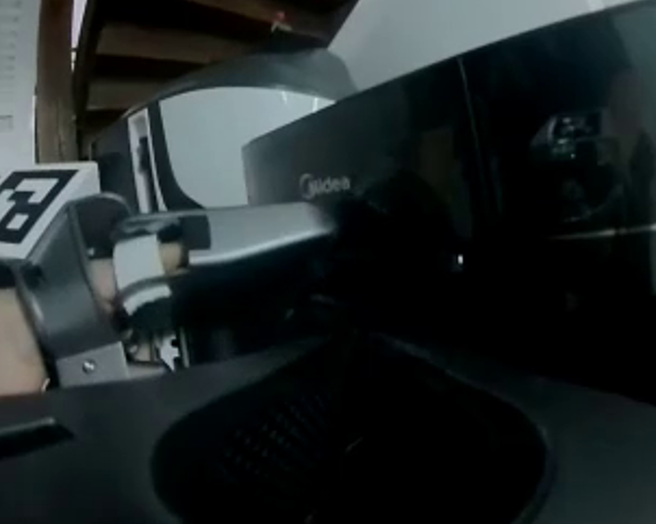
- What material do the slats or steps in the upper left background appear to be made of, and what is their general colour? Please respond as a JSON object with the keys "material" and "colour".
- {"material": "wood", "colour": "brown"}
- Need depth of the spot at pixel (483, 159) from the camera. I need it in cm. A rough figure will do.
- 13 cm
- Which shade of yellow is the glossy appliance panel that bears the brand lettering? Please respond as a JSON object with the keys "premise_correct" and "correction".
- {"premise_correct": false, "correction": "The glossy panel bearing the brand lettering is black, not yellow."}
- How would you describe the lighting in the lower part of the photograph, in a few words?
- Very dark, with little visible detail
- The point near (394, 175) is how far from the spot at pixel (250, 77)? I need it in cm. A rough figure will do.
- 44 cm
